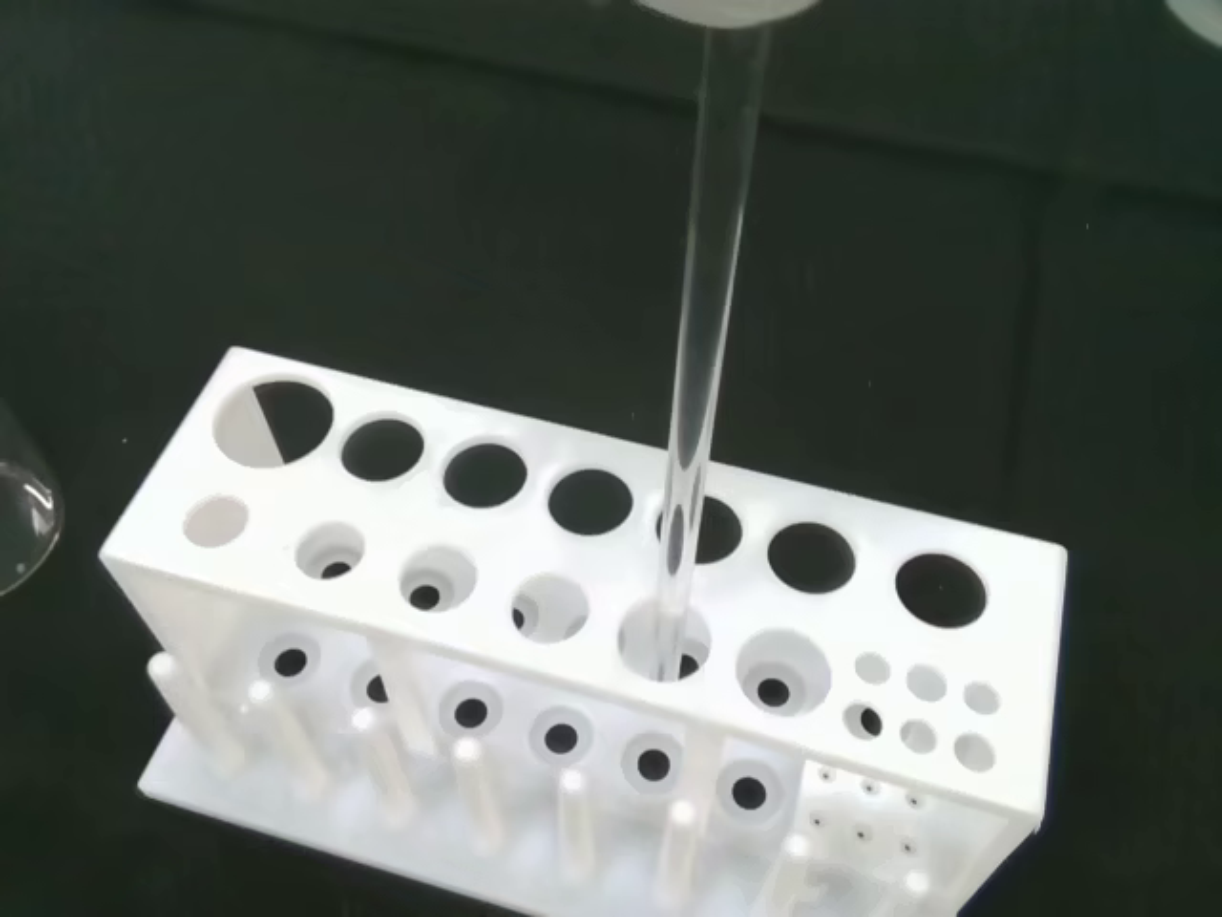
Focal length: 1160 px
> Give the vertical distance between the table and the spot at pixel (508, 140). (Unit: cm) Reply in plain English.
It's 0.0 centimetres up.
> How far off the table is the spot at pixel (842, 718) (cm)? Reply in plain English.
It's 9.0 centimetres up.
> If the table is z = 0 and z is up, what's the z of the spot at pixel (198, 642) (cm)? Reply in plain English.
Its height is 3.4 centimetres.
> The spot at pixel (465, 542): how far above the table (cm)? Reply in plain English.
It's 9.2 centimetres up.
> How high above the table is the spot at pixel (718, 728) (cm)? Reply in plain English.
It's 8.7 centimetres up.
